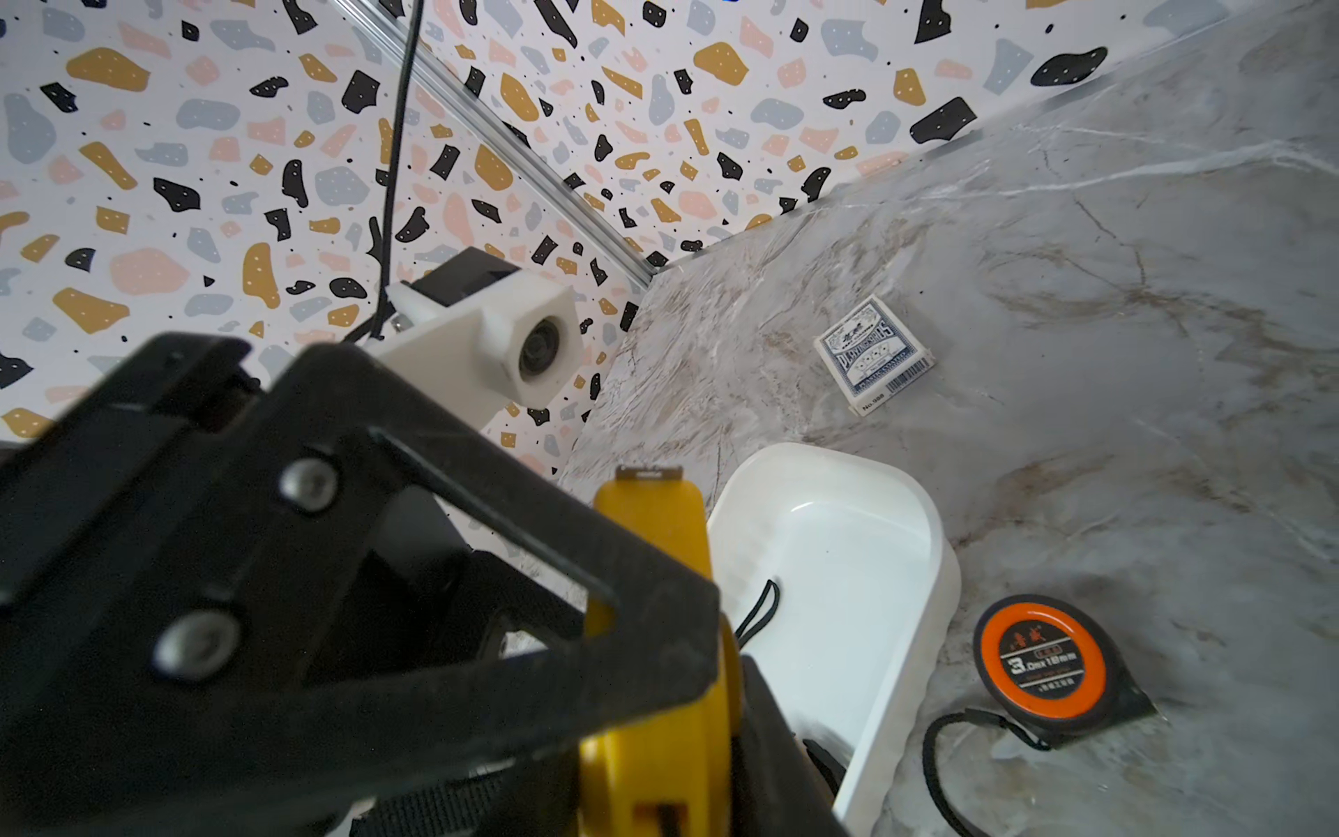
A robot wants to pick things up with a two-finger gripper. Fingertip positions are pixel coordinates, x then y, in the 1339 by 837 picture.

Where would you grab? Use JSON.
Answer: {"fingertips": [[988, 738], [1119, 614]]}

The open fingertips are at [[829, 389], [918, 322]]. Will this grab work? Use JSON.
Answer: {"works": true}

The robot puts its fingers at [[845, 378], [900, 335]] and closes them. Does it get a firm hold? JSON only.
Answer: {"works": false, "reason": "too_narrow"}

